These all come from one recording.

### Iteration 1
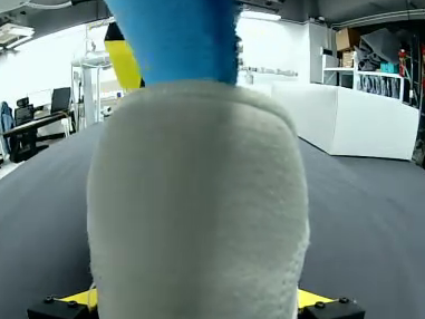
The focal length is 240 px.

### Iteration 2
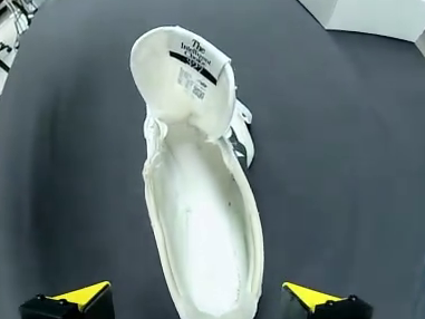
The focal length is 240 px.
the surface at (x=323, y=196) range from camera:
25 centimetres
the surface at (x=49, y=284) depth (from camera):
22 centimetres
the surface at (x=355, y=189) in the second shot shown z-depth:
25 centimetres
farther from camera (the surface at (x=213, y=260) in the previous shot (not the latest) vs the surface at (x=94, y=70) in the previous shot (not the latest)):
the surface at (x=94, y=70) in the previous shot (not the latest)
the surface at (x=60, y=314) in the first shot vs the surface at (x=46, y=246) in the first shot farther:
the surface at (x=46, y=246) in the first shot
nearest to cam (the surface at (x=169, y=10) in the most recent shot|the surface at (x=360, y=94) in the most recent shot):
the surface at (x=360, y=94) in the most recent shot
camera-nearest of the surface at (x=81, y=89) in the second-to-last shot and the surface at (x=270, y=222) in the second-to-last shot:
the surface at (x=270, y=222) in the second-to-last shot
